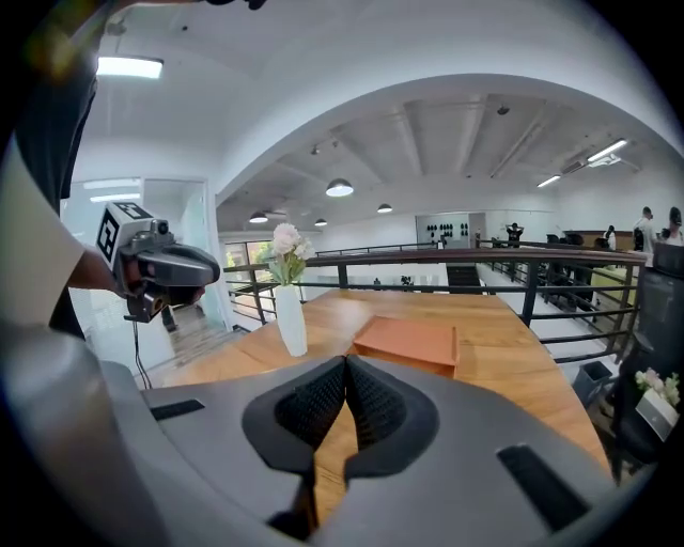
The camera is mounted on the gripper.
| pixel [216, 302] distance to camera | 244.0 cm. |
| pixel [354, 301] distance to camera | 93.1 cm. |
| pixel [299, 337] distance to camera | 45.0 cm. |
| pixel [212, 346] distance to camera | 202.6 cm. |
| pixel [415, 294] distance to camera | 94.1 cm. |
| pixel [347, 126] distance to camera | 270.5 cm. |
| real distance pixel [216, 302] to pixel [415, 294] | 314.7 cm. |
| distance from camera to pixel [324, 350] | 48.6 cm. |
